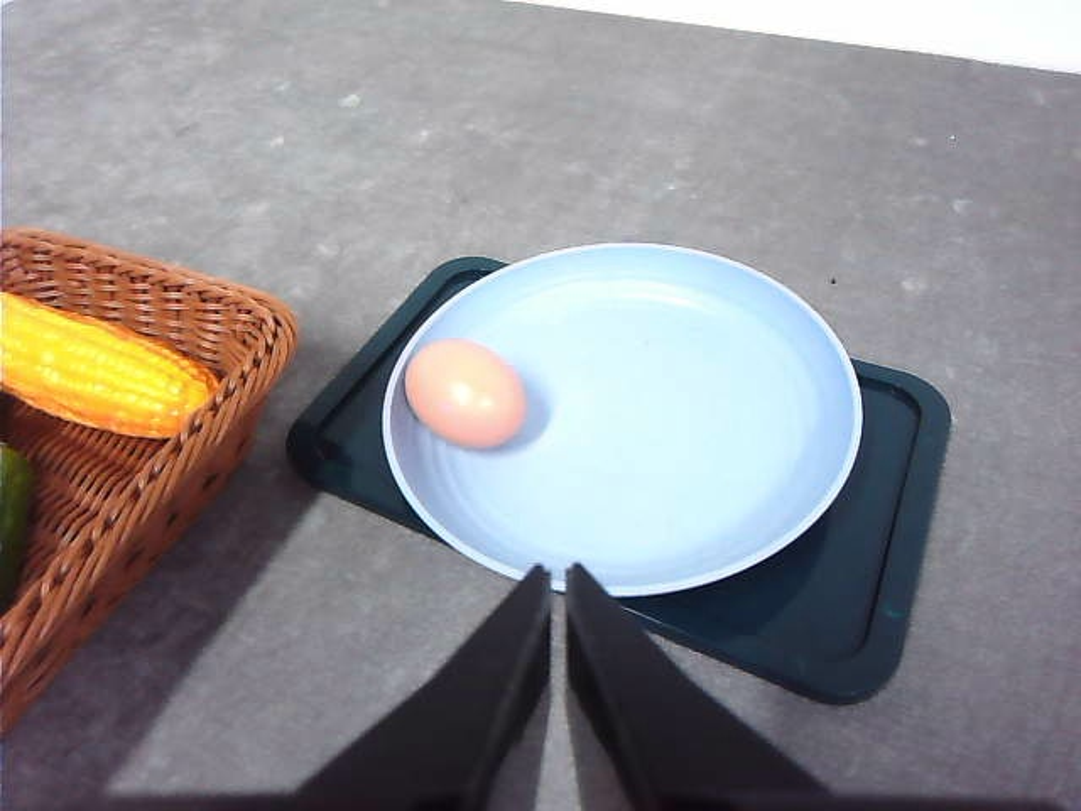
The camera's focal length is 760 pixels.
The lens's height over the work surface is 272 millimeters.
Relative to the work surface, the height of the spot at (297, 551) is 0 millimeters.
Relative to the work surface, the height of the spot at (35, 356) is 53 millimeters.
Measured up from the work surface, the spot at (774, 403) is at 15 millimeters.
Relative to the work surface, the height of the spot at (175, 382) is 46 millimeters.
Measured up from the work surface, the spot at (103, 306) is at 41 millimeters.
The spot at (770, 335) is 23 millimeters above the work surface.
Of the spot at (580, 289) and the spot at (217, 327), the spot at (580, 289) is lower.
